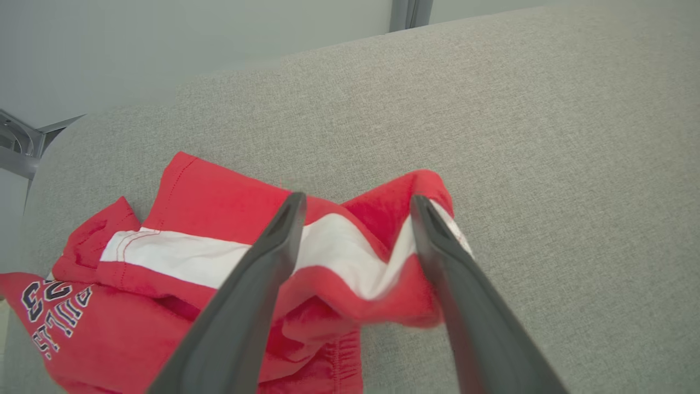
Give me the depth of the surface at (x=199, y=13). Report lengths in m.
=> Depth: 0.55 m.
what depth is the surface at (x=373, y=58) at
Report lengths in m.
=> That's 0.32 m.
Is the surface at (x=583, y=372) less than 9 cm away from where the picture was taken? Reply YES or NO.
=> NO
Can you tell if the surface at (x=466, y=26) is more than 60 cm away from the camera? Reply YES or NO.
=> NO
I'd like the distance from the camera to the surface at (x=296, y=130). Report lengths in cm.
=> About 27 cm from the camera.
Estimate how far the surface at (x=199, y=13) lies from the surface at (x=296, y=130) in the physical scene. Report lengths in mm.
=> That's roughly 491 mm.
